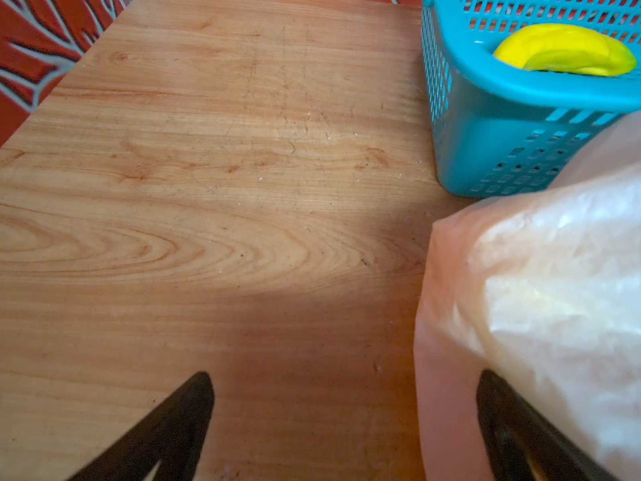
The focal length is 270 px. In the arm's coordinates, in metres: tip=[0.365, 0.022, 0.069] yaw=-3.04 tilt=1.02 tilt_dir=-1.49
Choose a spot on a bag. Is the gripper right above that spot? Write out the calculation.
Bag: pixel (573, 281)
Spot straight below the gripper: (337, 394)
Offset right in the image ~ 0.069 m
Offset up in the image ~ 0.023 m
Image right, in the arm's axes = (cos(yaw), sin(yaw)) = (cos(-3.04), sin(-3.04)) = (-0.995, -0.101)
Image up, in the arm's axes = (-sin(yaw), cos(yaw)) = (0.101, -0.995)
Move = offset right * image right + offset up * image up = 0.069 * (-0.995, -0.101) + 0.023 * (0.101, -0.995) = (-0.066, -0.030) m
New position = tip + move = (0.365, 0.022) + (-0.066, -0.030) = (0.299, -0.008) m
Distance to move = sqrt((-0.066)**2 + (-0.030)**2) = 0.072 m
Lined up (within 0.02 m)? 0.072 >= 0.02, so no
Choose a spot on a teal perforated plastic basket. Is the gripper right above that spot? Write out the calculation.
Teal perforated plastic basket: pixel (514, 121)
Spot straight below the gripper: (337, 394)
Offset right in the image ~ 0.080 m
Offset up in the image ~ 0.099 m
Image right, in the arm's axes = (cos(yaw), sin(yaw)) = (cos(-3.04), sin(-3.04)) = (-0.995, -0.101)
Image up, in the arm's axes = (-sin(yaw), cos(yaw)) = (0.101, -0.995)
Move = offset right * image right + offset up * image up = 0.080 * (-0.995, -0.101) + 0.099 * (0.101, -0.995) = (-0.070, -0.107) m
New position = tip + move = (0.365, 0.022) + (-0.070, -0.107) = (0.295, -0.085) m
Distance to move = sqrt((-0.070)**2 + (-0.107)**2) = 0.128 m
Lined up (within 0.02 m)? 0.128 >= 0.02, so no
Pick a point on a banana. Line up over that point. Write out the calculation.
Banana: pixel (554, 47)
Spot straight below the gripper: (337, 394)
Offset right in the image ~ 0.199 m
Offset up in the image ~ 0.255 m
Image right, in the arm's axes = (cos(yaw), sin(yaw)) = (cos(-3.04), sin(-3.04)) = (-0.995, -0.101)
Image up, in the arm's axes = (-sin(yaw), cos(yaw)) = (0.101, -0.995)
Move = offset right * image right + offset up * image up = 0.199 * (-0.995, -0.101) + 0.255 * (0.101, -0.995) = (-0.172, -0.274) m
New position = tip + move = (0.365, 0.022) + (-0.172, -0.274) = (0.193, -0.252) m
Distance to move = sqrt((-0.172)**2 + (-0.274)**2) = 0.324 m
Already lined up (within 0.02 m)? 0.324 >= 0.02, so no
